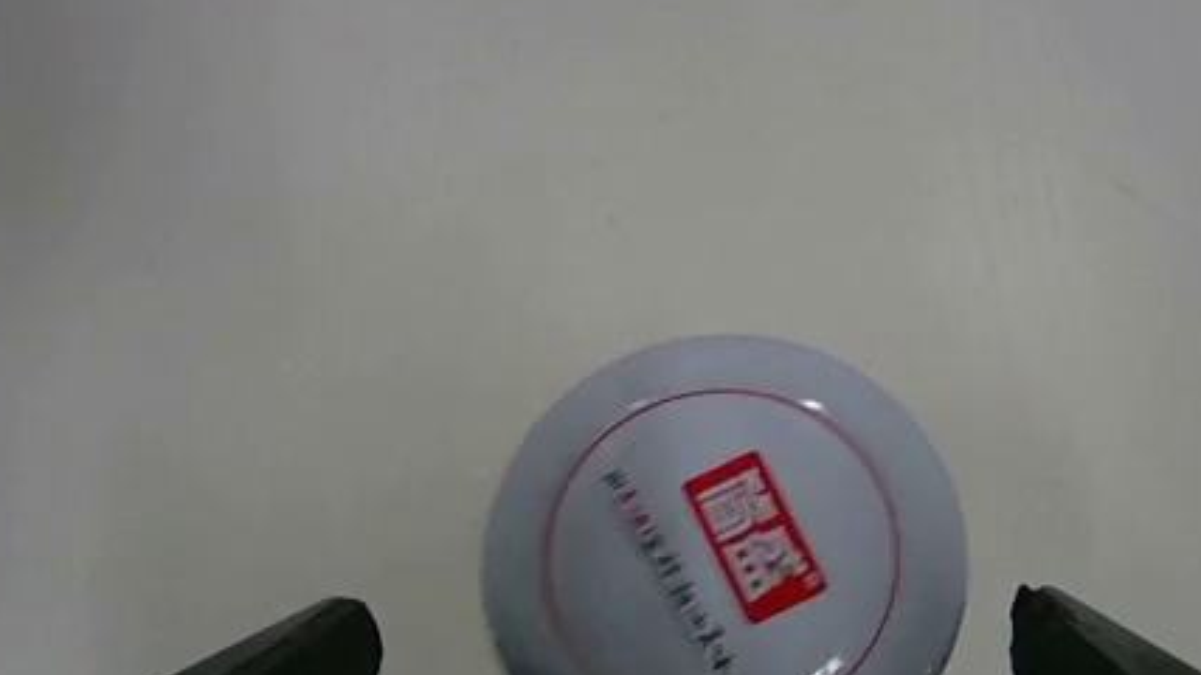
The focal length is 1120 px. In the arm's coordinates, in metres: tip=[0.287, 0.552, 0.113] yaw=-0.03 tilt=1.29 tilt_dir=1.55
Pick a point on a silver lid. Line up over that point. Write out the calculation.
Silver lid: at (729, 572)
Spot straight below the gripper: (692, 618)
Gap right in the picture ~ 0.005 m
Gap up in the picture ~ 0.001 m
Picture right, in the arm's axes = (cos(yaw), sin(yaw)) = (cos(-0.03), sin(-0.03)) = (1.000, -0.030)
Picture up, in the arm's axes = (-sin(yaw), cos(yaw)) = (0.030, 1.000)
Move = gap right * picture right + gap up * picture up = 0.005 * (1.000, -0.030) + 0.001 * (0.030, 1.000) = (0.005, 0.001) m
Goal = tip + move = (0.287, 0.552) + (0.005, 0.001) = (0.292, 0.553) m
Distance to move = sqrt(0.005**2 + 0.001**2) = 0.005 m
Lined up to begin with (within 0.02 m)? 0.005 < 0.02, so yes
